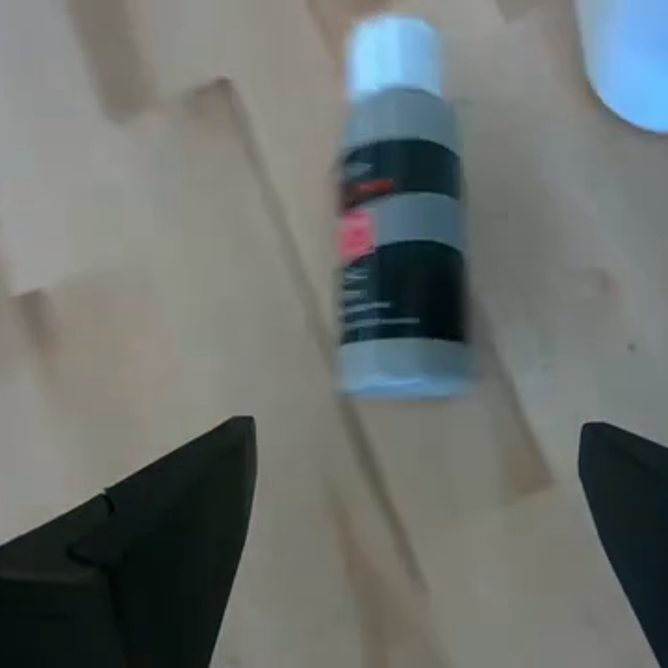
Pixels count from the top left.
what is distance of the white cap seen at [394, 58] to the camera
I need it in inches. No need to be exact.
6 inches

Before approaching the white cap seen at [394, 58], how far must I move horizontally and vertically to be lined up in inches? No need to be exact.
left: 0 inches, up: 3 inches

